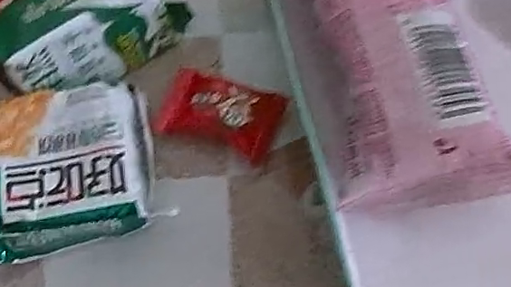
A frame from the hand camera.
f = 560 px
Does nudging the small red candy near (x=221, y=112) on its right side, as the camera sees it, move it farther or closer, relative to the pink packet near (x=405, y=71)?
farther
Starting above the small red candy near (x=221, y=112), does the gripper need to move right in the image to reach the green packet near (x=79, y=24)?
no
Would pulling the green packet near (x=79, y=24) toward the pink packet near (x=405, y=71) mean dragging it to the left in the image?
no
